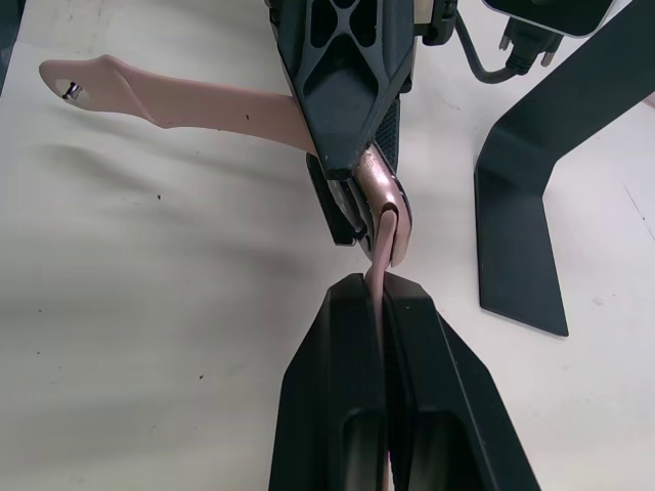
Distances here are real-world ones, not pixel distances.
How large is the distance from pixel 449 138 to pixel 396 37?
0.193 m

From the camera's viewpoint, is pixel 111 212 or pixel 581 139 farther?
pixel 581 139

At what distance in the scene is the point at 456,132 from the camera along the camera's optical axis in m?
0.261

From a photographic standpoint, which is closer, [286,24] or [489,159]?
[286,24]

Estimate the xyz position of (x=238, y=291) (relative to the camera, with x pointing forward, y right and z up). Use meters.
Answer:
(0.146, -0.032, -0.017)

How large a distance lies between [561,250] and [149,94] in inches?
9.68

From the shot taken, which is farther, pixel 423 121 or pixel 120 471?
pixel 423 121

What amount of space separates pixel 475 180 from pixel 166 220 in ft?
0.582

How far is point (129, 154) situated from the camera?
153 mm

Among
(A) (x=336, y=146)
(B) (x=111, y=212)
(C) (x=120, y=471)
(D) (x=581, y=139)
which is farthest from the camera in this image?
(D) (x=581, y=139)

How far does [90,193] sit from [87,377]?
0.063 metres

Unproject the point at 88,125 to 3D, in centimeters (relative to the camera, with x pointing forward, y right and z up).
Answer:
(15.1, -9.1, 4.5)

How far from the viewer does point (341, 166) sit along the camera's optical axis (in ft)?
0.229

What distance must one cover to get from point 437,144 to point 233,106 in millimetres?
175

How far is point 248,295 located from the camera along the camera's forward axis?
0.480ft

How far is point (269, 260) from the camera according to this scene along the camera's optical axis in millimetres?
156

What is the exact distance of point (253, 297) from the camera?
0.147 metres

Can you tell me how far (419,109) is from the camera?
256mm

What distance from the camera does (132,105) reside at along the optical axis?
0.359 feet

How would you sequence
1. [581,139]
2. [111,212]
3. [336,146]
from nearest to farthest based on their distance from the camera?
[336,146]
[111,212]
[581,139]

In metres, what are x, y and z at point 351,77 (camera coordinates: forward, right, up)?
(0.074, 0.004, 0.031)

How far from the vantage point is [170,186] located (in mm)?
154

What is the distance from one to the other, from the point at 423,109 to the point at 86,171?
0.196 metres
